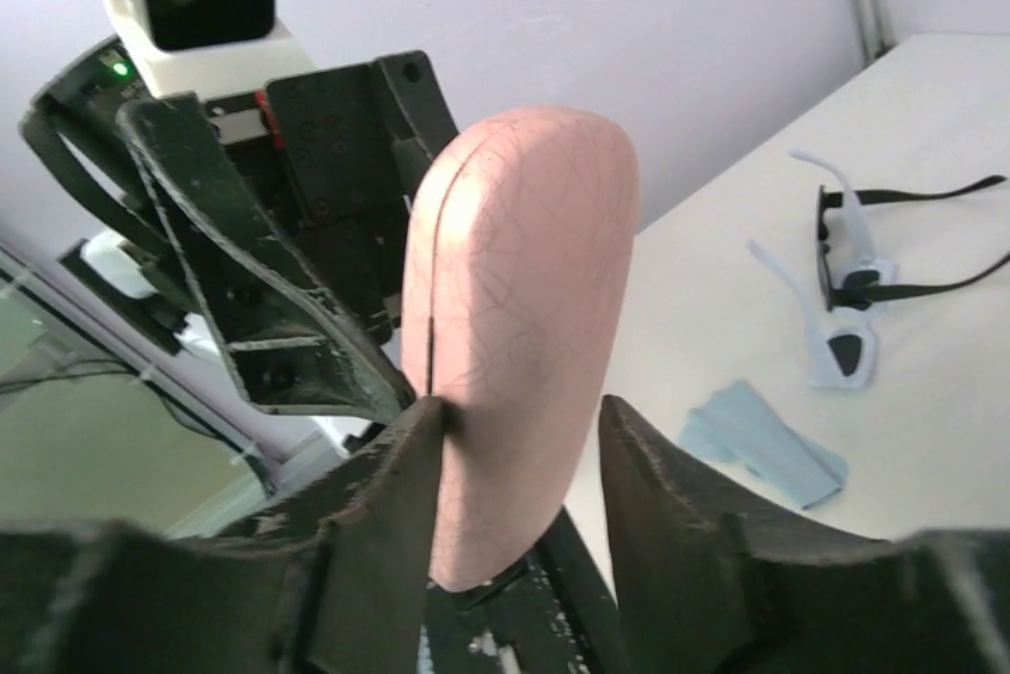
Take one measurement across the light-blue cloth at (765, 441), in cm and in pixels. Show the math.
True size ≈ 13.4 cm
Opposite edges: (697, 407), (845, 481)
Size in pixels = √((845 - 697)² + (481 - 407)²) = 165 px
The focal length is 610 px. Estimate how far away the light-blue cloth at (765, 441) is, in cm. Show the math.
Depth = focal length · true size / size in pixels = 610 · 13.4 / 165 = 49.5 cm
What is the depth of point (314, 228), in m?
0.217
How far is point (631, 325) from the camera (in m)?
0.661
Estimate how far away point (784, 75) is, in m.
0.814
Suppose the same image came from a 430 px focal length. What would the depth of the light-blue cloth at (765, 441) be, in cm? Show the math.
Depth = focal length · true size / size in pixels = 430 · 13.4 / 165 = 34.9 cm
